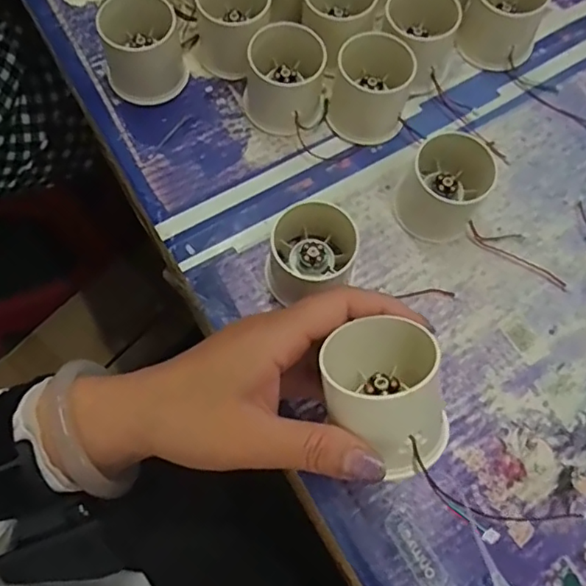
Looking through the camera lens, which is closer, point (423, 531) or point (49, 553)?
point (49, 553)

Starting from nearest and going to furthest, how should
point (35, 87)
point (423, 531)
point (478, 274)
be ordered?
point (423, 531) → point (478, 274) → point (35, 87)

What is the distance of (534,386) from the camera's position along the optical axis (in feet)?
1.160

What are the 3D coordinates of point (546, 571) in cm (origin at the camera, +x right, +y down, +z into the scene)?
(14.2, 15.6, 32.1)

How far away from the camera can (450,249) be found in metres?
0.384

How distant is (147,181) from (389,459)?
250 mm

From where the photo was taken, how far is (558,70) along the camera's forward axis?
425mm

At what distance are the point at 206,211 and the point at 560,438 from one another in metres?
0.265

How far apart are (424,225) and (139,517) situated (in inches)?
10.78

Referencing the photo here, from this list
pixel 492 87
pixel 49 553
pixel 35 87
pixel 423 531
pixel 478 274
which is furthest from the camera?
pixel 35 87

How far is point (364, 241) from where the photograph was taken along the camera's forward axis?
1.257ft

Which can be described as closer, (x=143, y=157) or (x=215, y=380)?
(x=215, y=380)

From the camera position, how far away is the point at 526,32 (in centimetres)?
40.9

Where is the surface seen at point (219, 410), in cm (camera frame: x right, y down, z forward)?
(-3.2, 5.1, 24.7)

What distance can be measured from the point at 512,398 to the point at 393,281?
0.335 ft

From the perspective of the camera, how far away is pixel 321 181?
39.5cm

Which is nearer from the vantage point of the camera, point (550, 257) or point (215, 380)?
point (215, 380)

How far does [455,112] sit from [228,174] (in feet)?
0.561

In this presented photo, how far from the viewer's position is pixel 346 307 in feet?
0.856

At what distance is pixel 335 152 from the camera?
0.403 metres

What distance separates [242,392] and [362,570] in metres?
0.146

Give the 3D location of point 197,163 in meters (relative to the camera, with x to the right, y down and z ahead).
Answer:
(-0.066, -0.090, 0.397)

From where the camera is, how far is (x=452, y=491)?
0.332 m
